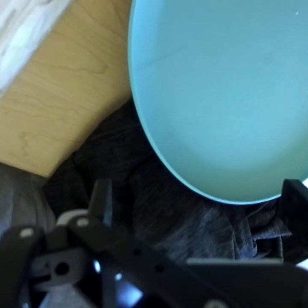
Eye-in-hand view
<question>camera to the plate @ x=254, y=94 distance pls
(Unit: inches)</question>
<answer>It's roughly 11.5 in from the lens.</answer>
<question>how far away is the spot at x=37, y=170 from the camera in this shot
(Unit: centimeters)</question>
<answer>26.1 cm, roughly.</answer>
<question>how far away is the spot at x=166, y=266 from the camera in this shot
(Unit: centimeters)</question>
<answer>Its depth is about 8.5 cm.</answer>
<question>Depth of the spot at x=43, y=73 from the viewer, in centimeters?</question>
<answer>It's roughly 23.2 cm from the lens.</answer>
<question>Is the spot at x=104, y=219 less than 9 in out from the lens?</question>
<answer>Yes</answer>
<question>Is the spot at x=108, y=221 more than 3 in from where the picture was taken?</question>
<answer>Yes</answer>
